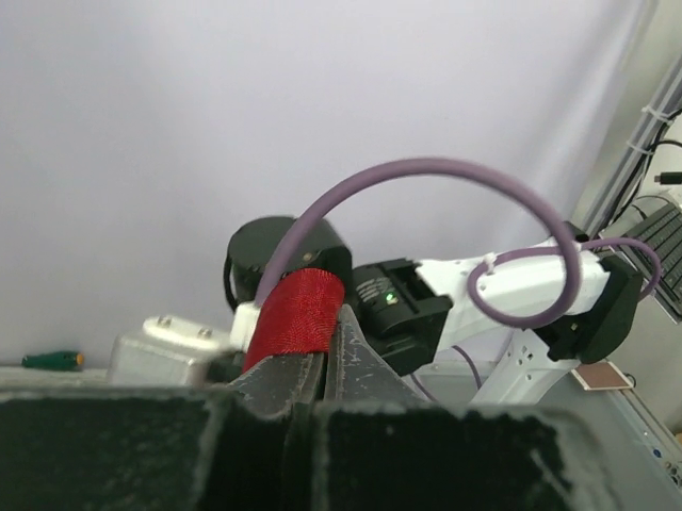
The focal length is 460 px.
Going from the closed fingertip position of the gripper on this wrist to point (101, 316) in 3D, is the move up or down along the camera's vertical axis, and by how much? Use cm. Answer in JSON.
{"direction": "down", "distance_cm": 7.9}

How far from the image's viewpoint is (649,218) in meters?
0.82

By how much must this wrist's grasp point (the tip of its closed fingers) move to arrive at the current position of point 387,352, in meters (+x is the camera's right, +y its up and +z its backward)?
(0.033, -0.046, -0.154)

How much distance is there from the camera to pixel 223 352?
193 millimetres

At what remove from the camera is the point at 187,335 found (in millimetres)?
192

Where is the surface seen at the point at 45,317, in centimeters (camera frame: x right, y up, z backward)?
(-46.1, -9.7, -72.4)

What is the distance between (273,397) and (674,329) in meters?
1.66

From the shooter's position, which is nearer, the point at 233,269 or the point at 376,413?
the point at 376,413

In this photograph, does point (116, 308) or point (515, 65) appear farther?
point (116, 308)

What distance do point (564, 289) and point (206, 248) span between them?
507 millimetres

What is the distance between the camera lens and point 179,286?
0.73 metres

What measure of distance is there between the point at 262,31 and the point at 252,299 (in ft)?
1.35

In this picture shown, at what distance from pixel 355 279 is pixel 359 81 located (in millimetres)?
354

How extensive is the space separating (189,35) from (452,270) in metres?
0.41

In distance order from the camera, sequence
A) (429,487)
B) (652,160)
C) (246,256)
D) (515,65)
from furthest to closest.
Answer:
(652,160)
(515,65)
(246,256)
(429,487)

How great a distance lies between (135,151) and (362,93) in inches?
12.01

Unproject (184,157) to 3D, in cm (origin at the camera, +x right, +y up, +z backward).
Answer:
(-20.6, 13.0, -61.3)

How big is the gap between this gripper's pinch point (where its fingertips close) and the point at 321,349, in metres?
0.05

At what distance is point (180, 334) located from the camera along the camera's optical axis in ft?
0.63

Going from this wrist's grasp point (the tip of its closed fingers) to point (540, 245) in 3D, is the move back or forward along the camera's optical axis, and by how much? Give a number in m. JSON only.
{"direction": "forward", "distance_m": 0.280}

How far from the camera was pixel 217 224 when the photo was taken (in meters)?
0.68

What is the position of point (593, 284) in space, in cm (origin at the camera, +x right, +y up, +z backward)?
(22.0, -2.6, -39.3)

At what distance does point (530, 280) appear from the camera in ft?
1.21

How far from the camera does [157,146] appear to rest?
60.1 centimetres

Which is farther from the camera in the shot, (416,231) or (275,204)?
(416,231)

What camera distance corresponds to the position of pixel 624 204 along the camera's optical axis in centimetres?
73.7

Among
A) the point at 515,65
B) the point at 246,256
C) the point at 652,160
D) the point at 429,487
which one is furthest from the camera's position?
the point at 652,160
